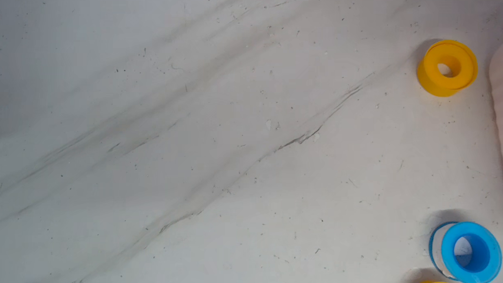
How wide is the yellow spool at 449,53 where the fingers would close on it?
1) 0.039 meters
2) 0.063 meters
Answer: 2
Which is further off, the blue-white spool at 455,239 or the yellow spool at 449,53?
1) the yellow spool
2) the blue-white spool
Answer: 1
